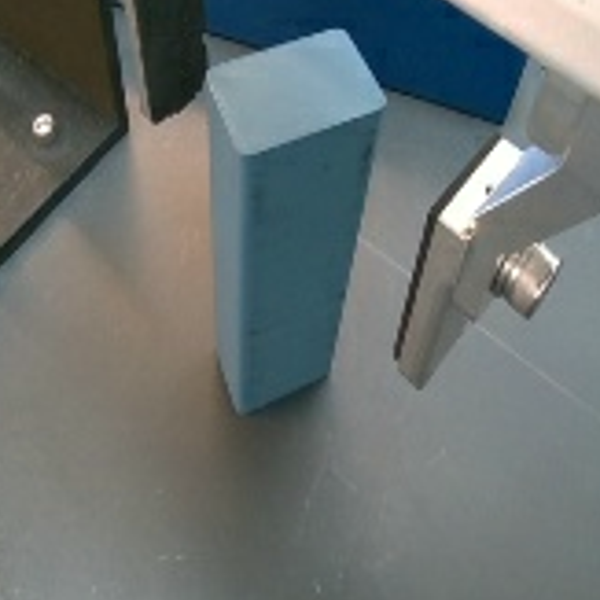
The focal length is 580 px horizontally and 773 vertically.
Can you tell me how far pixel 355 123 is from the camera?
0.143m

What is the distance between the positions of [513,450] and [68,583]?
0.162m

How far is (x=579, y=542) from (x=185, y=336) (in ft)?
0.505

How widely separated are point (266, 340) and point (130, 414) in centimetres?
6.1

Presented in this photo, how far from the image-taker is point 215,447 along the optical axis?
0.681 feet

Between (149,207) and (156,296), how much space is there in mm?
37

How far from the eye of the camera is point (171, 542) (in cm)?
19.1

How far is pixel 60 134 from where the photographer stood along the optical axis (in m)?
0.260

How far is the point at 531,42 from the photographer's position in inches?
2.79

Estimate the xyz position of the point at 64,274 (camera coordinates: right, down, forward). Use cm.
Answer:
(-9.9, -0.8, 23.4)

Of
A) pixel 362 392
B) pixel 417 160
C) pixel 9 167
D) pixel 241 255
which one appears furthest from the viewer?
pixel 417 160

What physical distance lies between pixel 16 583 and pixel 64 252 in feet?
0.341

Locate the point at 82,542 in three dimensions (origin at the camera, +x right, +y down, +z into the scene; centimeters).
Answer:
(-7.4, 6.2, 18.8)

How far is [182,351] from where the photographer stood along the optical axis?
0.734ft

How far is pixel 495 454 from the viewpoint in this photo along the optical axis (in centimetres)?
21.7

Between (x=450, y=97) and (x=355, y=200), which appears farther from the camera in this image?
(x=450, y=97)

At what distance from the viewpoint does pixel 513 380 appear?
232 millimetres

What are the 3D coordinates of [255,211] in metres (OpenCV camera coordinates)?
(-0.011, -0.017, 0.147)

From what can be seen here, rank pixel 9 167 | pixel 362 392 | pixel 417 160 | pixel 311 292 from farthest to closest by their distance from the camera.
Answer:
pixel 417 160, pixel 9 167, pixel 362 392, pixel 311 292

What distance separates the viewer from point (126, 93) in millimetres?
284

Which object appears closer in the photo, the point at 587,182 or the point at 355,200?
the point at 587,182

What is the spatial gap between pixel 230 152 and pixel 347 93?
0.104 ft

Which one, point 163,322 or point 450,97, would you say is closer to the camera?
point 163,322
